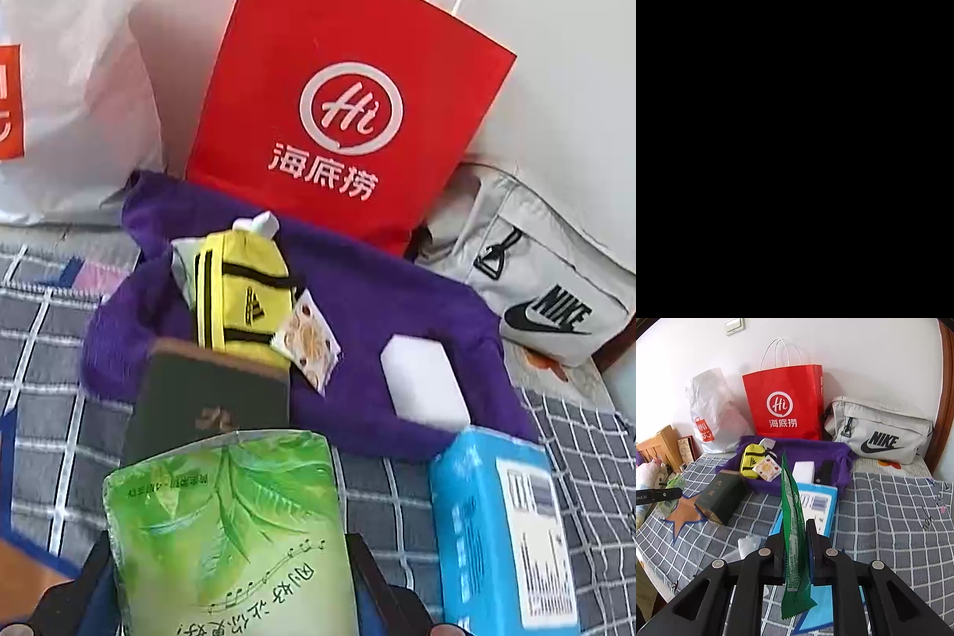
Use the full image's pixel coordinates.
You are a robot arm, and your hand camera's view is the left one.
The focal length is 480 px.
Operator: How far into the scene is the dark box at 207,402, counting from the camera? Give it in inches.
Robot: 8.9
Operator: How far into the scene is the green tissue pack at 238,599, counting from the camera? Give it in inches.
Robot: 3.2
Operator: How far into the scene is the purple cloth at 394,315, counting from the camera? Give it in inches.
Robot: 18.1
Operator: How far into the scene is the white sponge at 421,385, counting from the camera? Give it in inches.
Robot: 13.8
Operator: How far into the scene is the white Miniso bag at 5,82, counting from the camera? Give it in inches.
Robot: 9.3
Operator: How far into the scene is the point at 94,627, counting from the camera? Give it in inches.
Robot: 2.7
